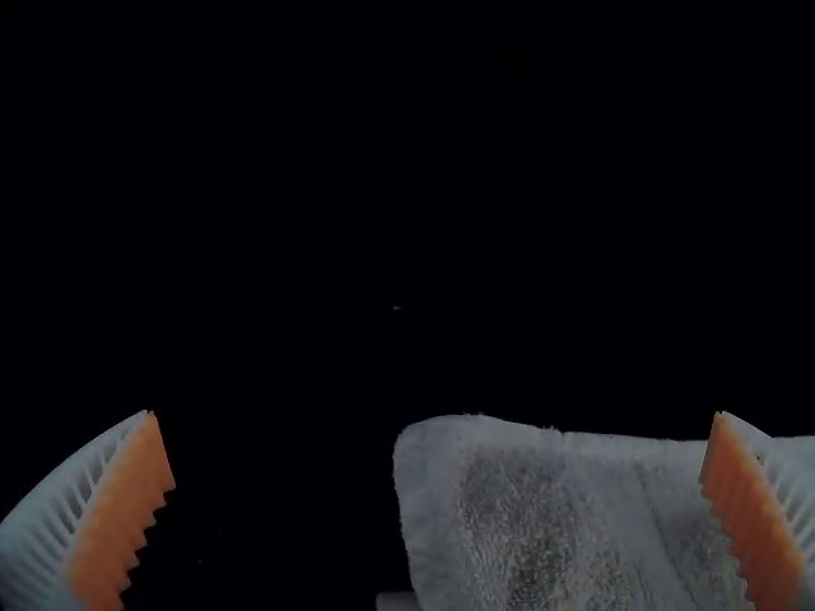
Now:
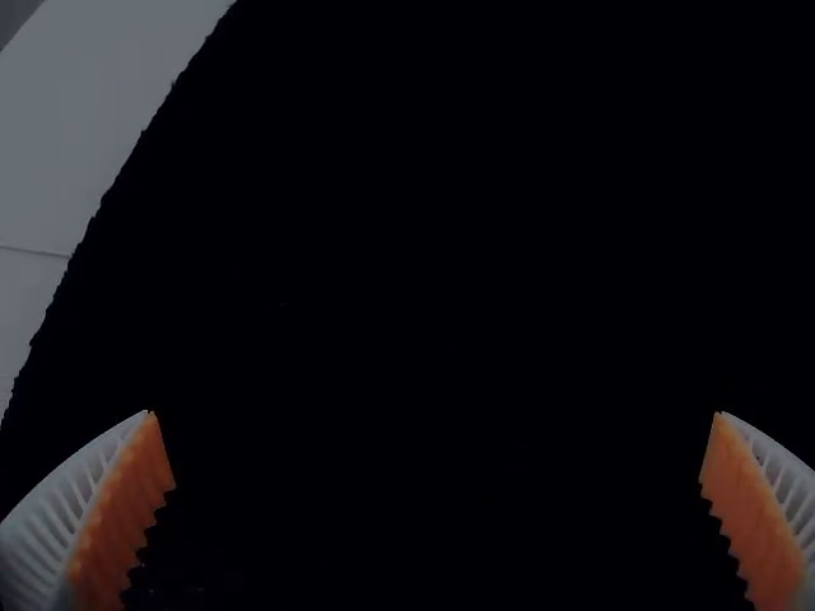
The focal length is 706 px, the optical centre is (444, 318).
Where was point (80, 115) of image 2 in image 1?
out of view
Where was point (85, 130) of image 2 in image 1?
out of view
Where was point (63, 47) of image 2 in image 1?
out of view
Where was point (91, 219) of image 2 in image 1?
out of view
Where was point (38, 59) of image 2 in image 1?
out of view
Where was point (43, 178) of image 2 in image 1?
out of view
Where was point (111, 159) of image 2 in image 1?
out of view
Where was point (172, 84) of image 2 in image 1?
out of view
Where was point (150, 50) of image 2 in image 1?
out of view
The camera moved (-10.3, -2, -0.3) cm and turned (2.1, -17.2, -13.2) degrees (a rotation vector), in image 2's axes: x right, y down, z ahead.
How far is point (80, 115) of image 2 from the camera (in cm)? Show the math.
Match in image 1: out of view, so can't triangulate
Depth by eye ≈ 32.0 cm
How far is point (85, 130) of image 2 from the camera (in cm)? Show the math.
Match in image 1: out of view, so can't triangulate
Depth by eye ≈ 31.2 cm
